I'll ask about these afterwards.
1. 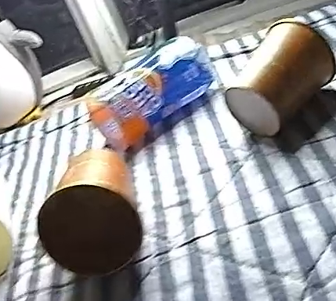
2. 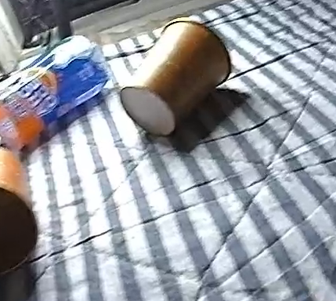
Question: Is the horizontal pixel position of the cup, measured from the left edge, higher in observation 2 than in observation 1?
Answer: No

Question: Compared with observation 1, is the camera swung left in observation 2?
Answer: No

